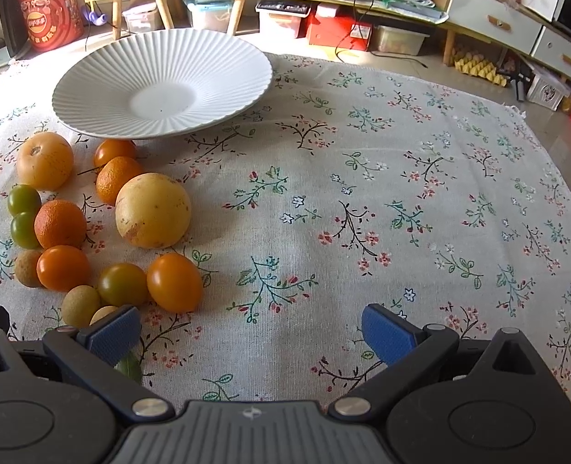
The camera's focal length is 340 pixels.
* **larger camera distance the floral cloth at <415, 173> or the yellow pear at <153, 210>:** The floral cloth
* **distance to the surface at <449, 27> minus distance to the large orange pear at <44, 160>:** 79 cm
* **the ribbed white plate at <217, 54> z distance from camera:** 32 cm
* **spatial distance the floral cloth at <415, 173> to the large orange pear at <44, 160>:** 31 cm
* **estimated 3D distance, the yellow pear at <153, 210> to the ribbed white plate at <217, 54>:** 22 cm
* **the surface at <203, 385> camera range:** 17 cm
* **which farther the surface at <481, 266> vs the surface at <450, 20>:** The surface at <450, 20>
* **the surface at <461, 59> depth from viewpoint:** 117 cm
